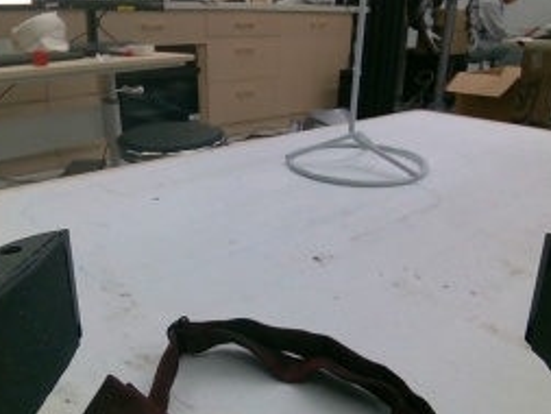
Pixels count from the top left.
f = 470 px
the surface at (234, 88) z distance from camera (m)	3.12
the surface at (203, 57) distance from lens (m)	2.92
the surface at (436, 319) camera distance (m)	0.24
farthest of the surface at (162, 175) and the surface at (414, 266)	surface at (162, 175)
the surface at (51, 166) distance from viewpoint (m)	2.33
the surface at (31, 105) observed depth (m)	2.20
